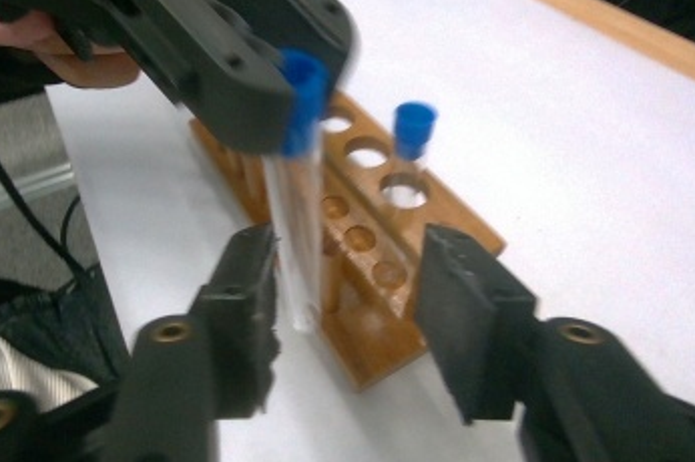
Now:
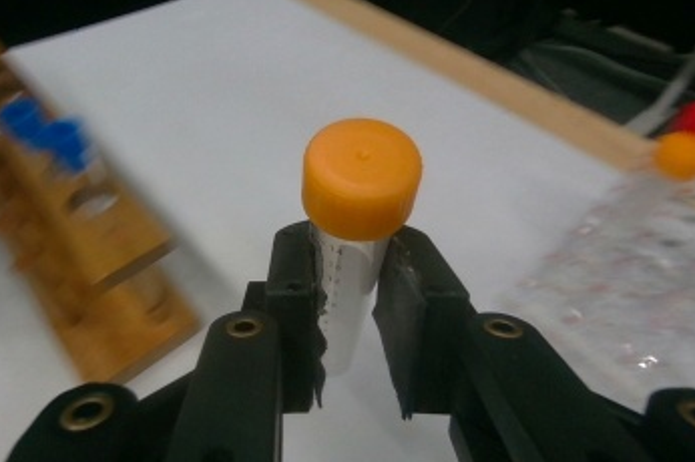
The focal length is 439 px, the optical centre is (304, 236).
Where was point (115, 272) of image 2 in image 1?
hidden
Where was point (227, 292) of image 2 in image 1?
hidden
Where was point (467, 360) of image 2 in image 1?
on the gripper
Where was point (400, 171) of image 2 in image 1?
moved
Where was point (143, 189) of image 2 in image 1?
hidden
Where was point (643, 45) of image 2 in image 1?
out of view
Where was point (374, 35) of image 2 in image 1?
[589, 23]
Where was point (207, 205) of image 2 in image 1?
hidden
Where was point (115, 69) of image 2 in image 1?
hidden
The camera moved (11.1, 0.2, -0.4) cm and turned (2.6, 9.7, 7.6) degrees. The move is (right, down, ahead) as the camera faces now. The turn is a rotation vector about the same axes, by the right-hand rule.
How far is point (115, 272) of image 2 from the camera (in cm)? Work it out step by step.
Same point in image 1: hidden, so can't triangulate
Estimated depth ~ 18.4 cm
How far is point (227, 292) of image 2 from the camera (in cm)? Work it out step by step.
Same point in image 1: hidden, so can't triangulate
Estimated depth ~ 27.7 cm
